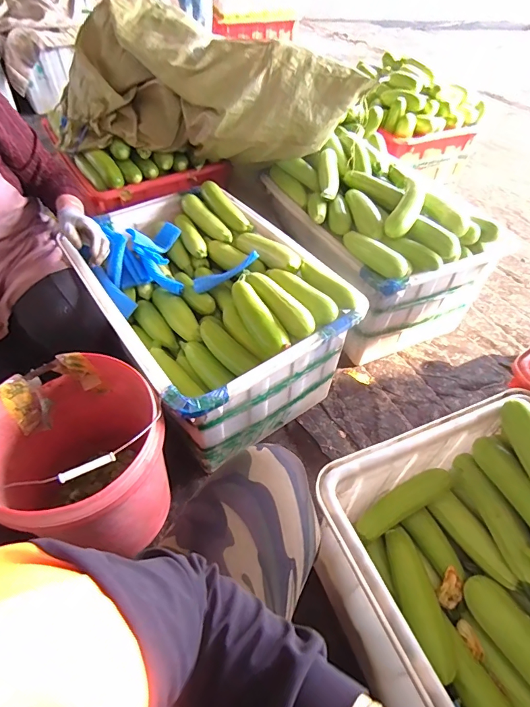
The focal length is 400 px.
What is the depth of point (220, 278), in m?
0.960
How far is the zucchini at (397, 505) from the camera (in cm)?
76.4
